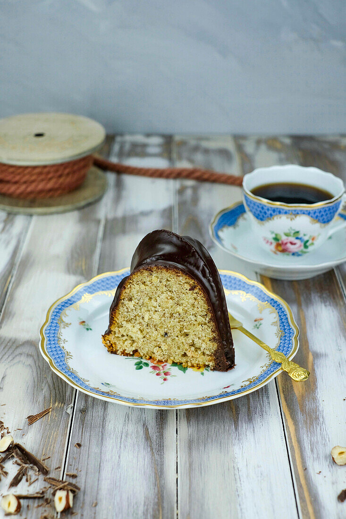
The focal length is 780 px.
Q: How far does the camera sit from the chocolate shaving at <62, 484>? (Unit: centimetres)
A: 51.1
Q: How far is the gold fork from where the picture was taken? (Unit: centimetres)
A: 57.4
Q: More than 100 centimetres between the camera and the surface at <128, 288>? Reply YES or NO.
A: NO
Q: How far is the surface at <170, 347> from me, looking through this camera? (Unit: centimetres)
A: 59.6
Q: So how far away from us is the surface at <298, 397> in this picture? (Unit: centimetres)
A: 58.1
